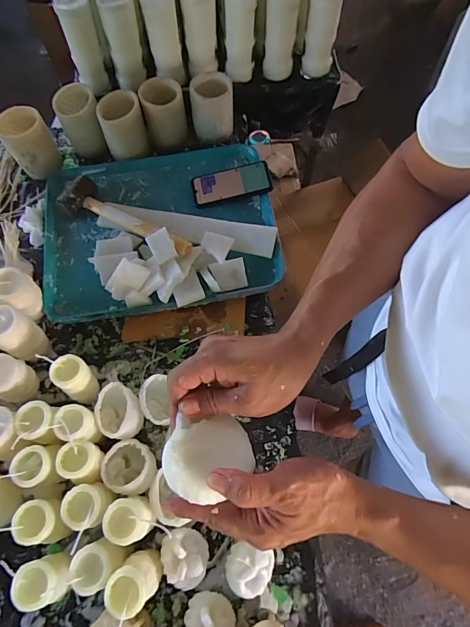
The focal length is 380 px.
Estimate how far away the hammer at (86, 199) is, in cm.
73.9
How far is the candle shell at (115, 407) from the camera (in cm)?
59.5
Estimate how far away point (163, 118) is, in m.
0.76
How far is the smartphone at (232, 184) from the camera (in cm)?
77.1
